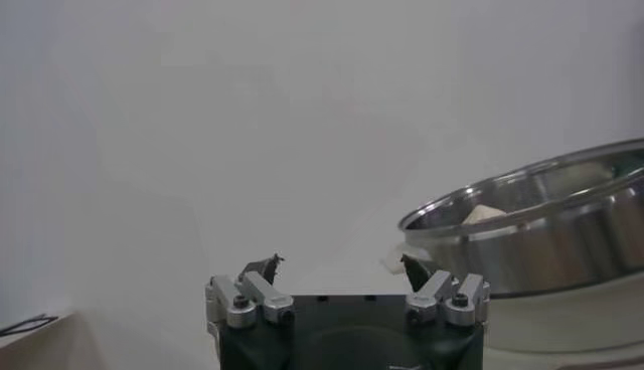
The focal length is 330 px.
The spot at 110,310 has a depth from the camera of 0.637 m.
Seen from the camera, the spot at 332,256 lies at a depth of 0.704 m.
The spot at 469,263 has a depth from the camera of 0.301 m.
